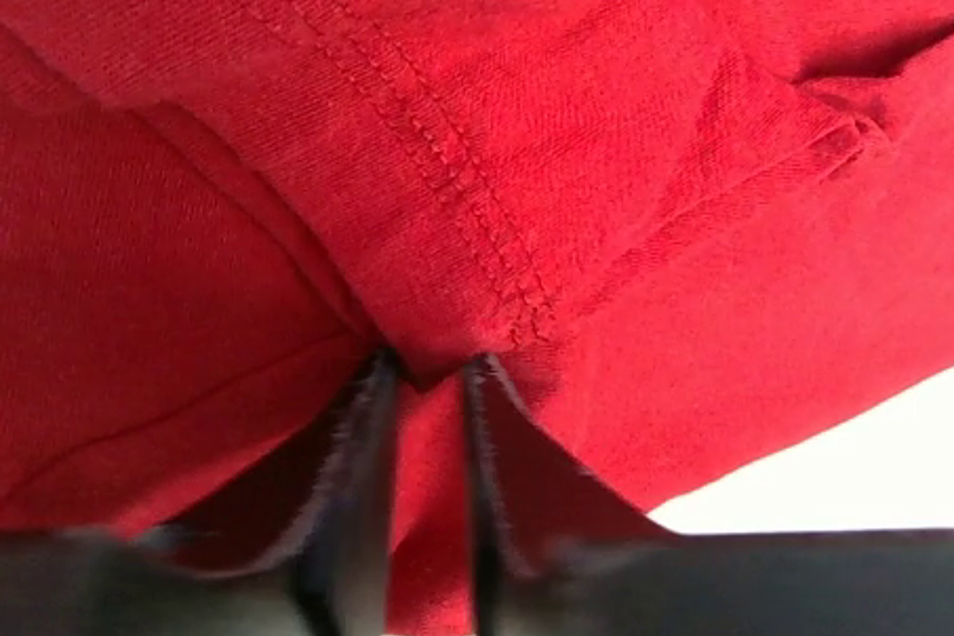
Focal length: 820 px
The forward distance from the fingertips along the gripper's axis to the red cloth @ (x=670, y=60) is 0.028 metres.
In this image, the red cloth sits on the gripper's right.
